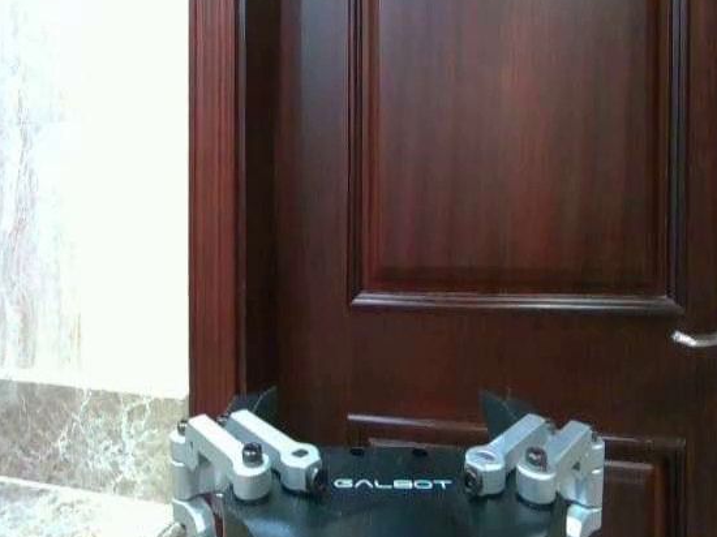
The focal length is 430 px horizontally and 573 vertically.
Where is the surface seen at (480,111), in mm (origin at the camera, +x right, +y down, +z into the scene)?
(177, -172, 616)

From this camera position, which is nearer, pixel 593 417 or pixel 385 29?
pixel 593 417

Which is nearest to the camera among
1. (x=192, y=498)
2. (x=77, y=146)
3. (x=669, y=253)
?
(x=192, y=498)

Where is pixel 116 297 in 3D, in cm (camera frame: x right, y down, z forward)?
(-36.0, 3.2, 63.1)

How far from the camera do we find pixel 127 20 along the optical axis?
629 millimetres

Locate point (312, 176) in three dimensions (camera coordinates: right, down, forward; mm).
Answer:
(-72, -109, 666)

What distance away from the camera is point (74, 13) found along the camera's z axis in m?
0.65

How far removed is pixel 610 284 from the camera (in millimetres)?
582

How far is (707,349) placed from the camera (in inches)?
21.90

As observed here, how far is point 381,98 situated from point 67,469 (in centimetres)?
62.5

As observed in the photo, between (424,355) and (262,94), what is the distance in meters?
0.38

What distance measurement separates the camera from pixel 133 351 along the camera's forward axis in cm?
62.4

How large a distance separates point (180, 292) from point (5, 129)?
37.0cm

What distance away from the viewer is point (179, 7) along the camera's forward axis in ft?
2.00

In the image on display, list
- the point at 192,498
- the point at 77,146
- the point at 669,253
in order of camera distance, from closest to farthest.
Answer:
the point at 192,498 < the point at 669,253 < the point at 77,146

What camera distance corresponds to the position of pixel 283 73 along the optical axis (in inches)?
26.52

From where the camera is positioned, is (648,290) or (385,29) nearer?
(648,290)

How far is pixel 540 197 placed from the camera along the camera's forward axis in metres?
0.60

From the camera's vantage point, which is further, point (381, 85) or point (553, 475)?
point (381, 85)

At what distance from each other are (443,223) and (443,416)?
0.701 feet

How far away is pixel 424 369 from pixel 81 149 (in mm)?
579

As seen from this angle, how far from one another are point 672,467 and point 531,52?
18.26 inches

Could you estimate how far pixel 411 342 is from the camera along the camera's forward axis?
25.17 inches
